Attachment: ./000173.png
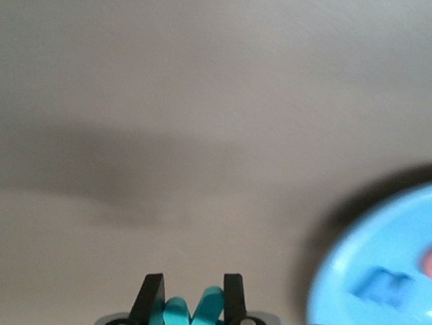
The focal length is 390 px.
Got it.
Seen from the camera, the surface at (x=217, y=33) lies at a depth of 8.3 inches.
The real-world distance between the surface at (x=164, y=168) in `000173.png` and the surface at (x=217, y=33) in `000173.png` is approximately 3.5 inches.
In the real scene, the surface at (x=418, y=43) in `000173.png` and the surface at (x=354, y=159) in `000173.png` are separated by 3.1 inches, point to point.
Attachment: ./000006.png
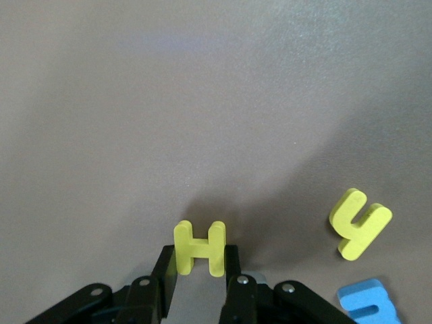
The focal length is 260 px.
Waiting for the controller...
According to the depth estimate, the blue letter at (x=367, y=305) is 5.4 inches from the camera.
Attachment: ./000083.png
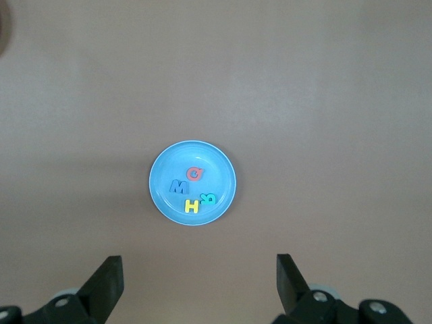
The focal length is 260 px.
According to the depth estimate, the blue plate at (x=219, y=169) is 23.8 inches from the camera.
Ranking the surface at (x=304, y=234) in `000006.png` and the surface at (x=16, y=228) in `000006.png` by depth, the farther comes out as the surface at (x=16, y=228) in `000006.png`.
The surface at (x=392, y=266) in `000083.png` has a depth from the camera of 25.4 inches.
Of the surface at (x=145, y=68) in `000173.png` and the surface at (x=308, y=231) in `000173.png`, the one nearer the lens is the surface at (x=145, y=68) in `000173.png`.
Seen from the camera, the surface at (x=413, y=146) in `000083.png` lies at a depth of 23.8 inches.
